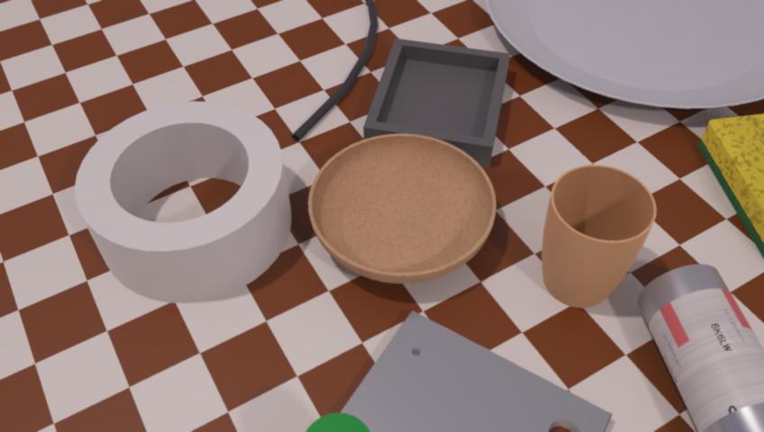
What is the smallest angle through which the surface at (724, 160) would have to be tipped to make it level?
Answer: Around 90 degrees.
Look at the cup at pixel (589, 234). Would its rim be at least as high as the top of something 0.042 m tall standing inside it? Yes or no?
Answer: Yes.
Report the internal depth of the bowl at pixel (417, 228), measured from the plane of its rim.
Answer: Around 0.023 m.
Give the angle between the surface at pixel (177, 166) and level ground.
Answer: Around 90 degrees.
